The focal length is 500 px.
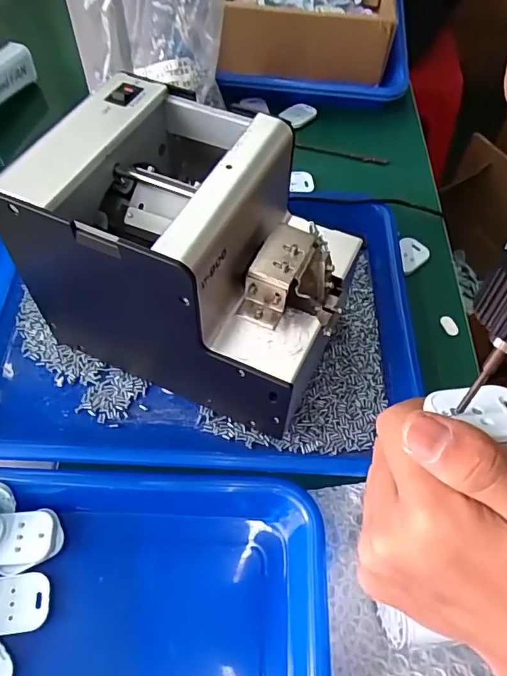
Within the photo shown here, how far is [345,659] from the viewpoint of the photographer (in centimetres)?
26.6

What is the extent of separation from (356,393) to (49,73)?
1.052 metres

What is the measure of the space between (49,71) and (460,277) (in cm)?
100.0

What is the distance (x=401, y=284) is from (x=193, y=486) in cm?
24.2

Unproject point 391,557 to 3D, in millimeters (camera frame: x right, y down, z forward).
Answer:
(55, 87, 197)

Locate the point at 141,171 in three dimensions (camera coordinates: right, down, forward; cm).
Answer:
(-6.3, -9.3, 28.5)

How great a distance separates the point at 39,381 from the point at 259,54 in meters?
0.416

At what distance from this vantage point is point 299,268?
286mm

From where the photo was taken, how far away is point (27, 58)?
1.761 ft

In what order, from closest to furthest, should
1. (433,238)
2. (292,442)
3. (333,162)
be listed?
(292,442) < (433,238) < (333,162)

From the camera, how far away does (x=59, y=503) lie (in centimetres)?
30.6

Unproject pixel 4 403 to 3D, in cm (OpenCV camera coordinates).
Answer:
(-17.3, 4.6, 34.5)

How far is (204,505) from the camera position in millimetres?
310

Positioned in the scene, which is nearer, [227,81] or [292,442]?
[292,442]

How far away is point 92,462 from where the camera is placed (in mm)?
302

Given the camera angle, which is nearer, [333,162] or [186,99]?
[186,99]

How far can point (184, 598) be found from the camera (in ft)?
0.949

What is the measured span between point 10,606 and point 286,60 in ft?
1.824

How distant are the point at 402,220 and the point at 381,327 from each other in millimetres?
115

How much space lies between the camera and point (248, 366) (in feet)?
0.909

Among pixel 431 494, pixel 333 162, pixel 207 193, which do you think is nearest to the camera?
pixel 431 494

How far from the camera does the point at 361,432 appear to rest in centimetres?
34.5

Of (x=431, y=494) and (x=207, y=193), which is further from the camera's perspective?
(x=207, y=193)
